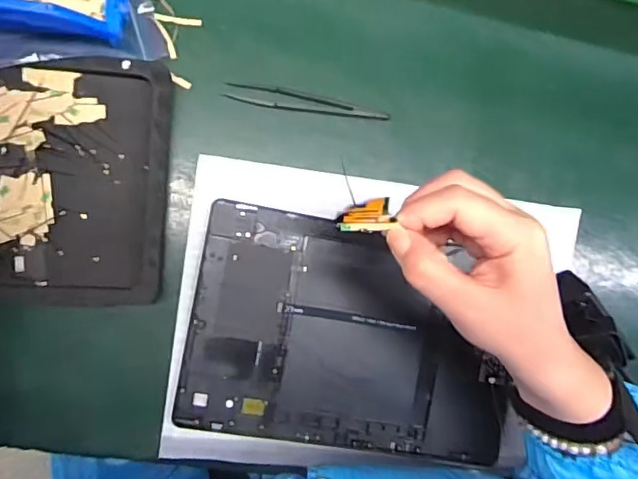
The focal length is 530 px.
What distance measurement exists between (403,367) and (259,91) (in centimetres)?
22.0

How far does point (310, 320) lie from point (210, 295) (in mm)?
72

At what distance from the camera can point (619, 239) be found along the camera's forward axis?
41.9cm

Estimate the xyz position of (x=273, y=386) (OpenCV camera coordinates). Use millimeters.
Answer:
(-32, 102, 372)

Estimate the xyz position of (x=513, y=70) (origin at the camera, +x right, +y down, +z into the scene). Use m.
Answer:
(0.148, -0.129, 0.407)

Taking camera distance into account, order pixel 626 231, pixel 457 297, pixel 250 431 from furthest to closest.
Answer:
pixel 626 231
pixel 250 431
pixel 457 297

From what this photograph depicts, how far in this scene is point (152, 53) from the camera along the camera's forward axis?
1.130 feet

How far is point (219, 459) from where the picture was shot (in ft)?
1.209

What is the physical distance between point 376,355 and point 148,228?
180 mm

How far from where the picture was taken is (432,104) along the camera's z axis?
387mm

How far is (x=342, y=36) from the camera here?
1.219ft

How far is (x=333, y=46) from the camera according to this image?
0.371 m

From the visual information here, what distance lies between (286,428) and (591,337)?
0.206m

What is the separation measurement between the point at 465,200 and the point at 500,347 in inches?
2.87

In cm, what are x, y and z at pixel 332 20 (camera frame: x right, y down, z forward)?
(0.9, -15.2, 37.0)

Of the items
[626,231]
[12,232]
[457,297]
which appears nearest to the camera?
[457,297]

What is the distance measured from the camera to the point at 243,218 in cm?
36.5

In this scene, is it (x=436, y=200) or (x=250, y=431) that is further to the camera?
(x=250, y=431)

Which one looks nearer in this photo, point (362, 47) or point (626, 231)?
point (362, 47)

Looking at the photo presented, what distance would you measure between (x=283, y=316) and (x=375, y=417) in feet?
0.322

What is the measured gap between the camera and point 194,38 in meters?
0.361

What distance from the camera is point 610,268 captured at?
41.6cm
